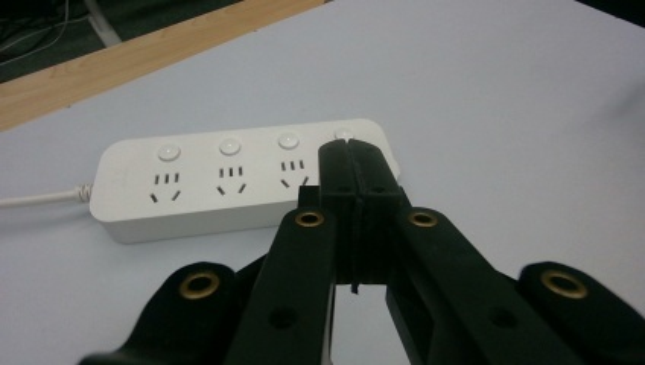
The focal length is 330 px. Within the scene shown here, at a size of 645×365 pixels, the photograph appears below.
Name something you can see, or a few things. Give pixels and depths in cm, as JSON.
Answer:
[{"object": "power strip", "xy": [228, 178], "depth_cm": 22.4}]

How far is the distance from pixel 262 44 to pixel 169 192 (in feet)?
0.72

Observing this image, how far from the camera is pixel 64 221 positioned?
235 millimetres

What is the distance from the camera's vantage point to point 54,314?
0.660 feet

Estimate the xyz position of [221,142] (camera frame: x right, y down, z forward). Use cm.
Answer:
(-7.4, -3.0, 24.2)

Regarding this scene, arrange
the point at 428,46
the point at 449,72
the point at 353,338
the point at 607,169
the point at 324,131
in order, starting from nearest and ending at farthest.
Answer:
1. the point at 353,338
2. the point at 324,131
3. the point at 607,169
4. the point at 449,72
5. the point at 428,46

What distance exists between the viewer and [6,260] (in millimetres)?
219

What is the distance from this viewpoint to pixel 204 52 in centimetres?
35.1

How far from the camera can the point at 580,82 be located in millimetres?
356

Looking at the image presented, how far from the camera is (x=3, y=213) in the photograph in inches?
9.29

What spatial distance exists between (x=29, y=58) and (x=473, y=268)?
191.8 cm

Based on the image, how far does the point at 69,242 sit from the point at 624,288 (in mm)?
385

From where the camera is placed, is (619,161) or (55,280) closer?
(55,280)

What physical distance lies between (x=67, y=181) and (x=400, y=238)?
27.9cm

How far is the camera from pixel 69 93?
13.04 inches

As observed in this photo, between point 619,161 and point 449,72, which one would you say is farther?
point 449,72

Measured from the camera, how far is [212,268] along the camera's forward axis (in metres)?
0.06

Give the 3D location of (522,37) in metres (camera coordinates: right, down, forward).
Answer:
(0.245, -0.178, 0.401)
